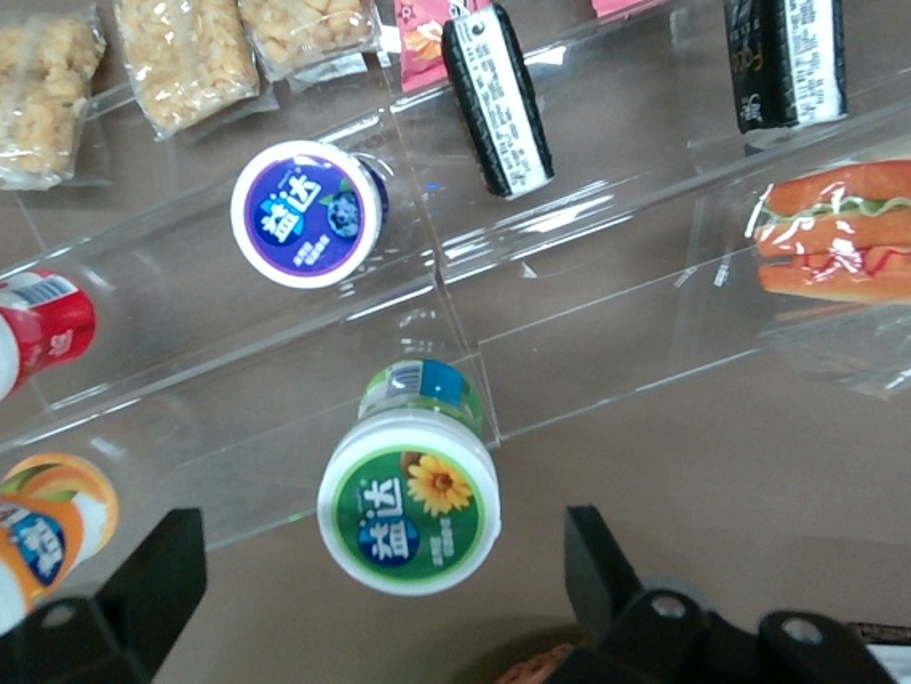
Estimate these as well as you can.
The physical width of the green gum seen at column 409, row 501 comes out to five centimetres.
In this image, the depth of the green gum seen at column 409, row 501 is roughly eighteen centimetres.
